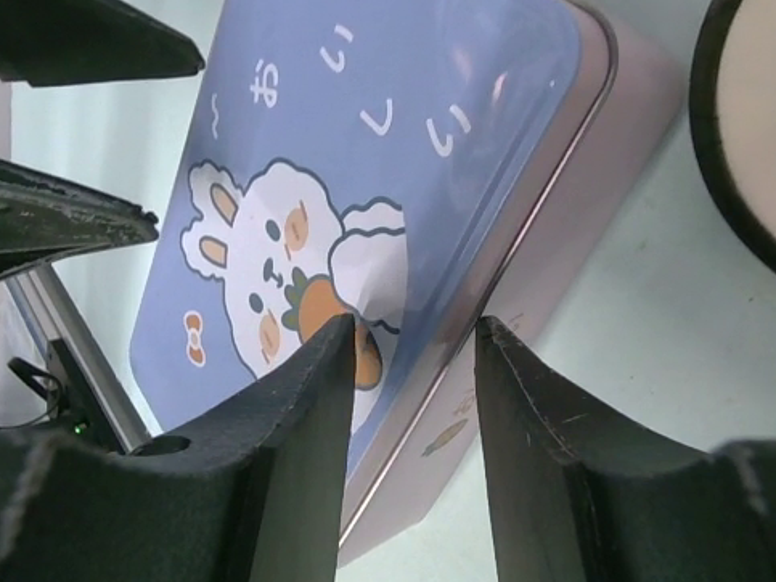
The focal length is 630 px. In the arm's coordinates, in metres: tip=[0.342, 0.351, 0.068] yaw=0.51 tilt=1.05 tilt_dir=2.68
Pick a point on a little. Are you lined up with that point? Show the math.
Little: at (418, 331)
Spot straight below the gripper: (413, 329)
Gap right in the picture ≈ 0.009 m
Gap up in the picture ≈ 0.001 m
Picture right, in the arm's axes = (cos(yaw), sin(yaw)) = (cos(0.51), sin(0.51)) = (0.873, 0.488)
Picture up, in the arm's axes = (-sin(yaw), cos(yaw)) = (-0.488, 0.873)
Move = gap right × picture right + gap up × picture up = 0.009 × (0.873, 0.488) + 0.001 × (-0.488, 0.873) = (0.007, 0.005) m
New position = tip + move = (0.342, 0.351) + (0.007, 0.005) = (0.349, 0.356) m
Distance to move = √(0.007² + 0.005²) = 0.009 m
Lined up (within 0.02 m)? 0.009 < 0.02, so yes
